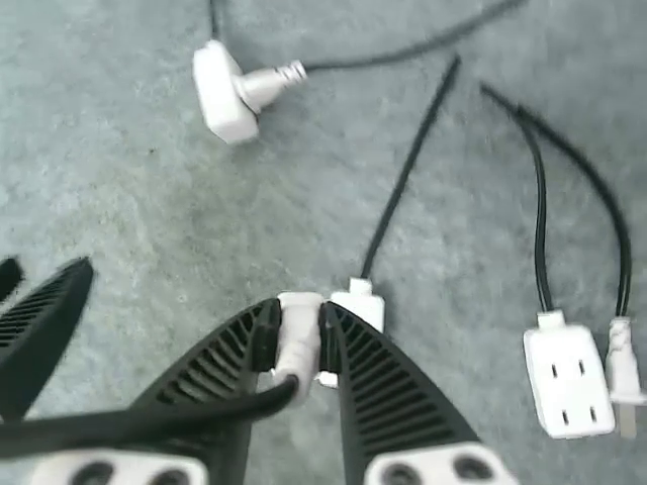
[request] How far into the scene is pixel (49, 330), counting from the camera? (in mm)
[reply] 159mm
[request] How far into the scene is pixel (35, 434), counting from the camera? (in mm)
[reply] 63mm
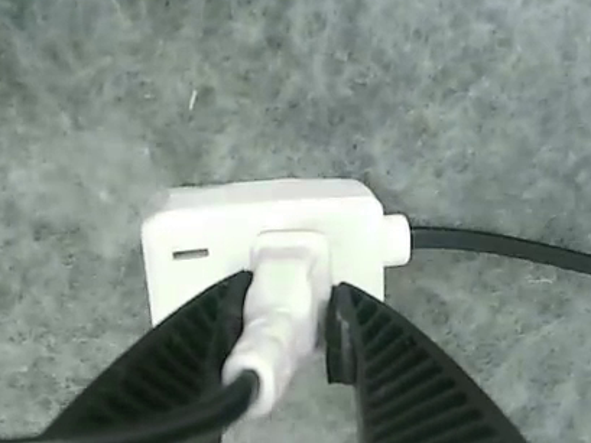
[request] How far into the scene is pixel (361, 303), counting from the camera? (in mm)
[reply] 120mm
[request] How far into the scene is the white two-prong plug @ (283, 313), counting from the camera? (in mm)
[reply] 109mm
